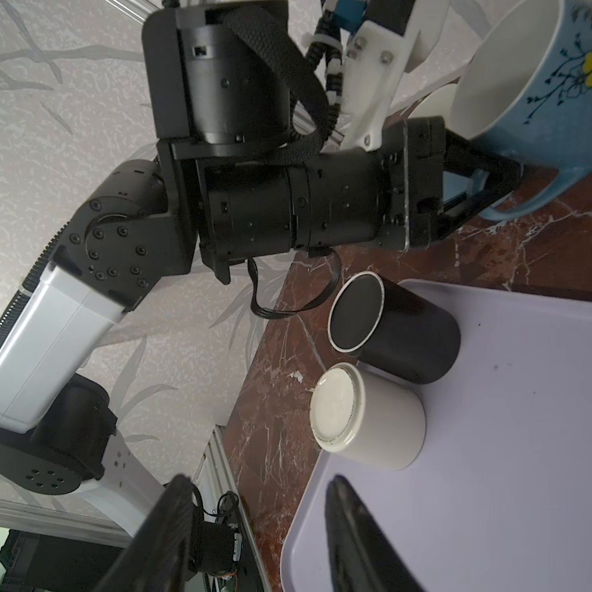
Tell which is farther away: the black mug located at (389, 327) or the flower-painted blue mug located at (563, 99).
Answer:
the black mug
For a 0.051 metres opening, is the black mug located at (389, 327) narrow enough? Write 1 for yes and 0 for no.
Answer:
0
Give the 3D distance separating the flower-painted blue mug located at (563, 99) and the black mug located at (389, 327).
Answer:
approx. 18 centimetres
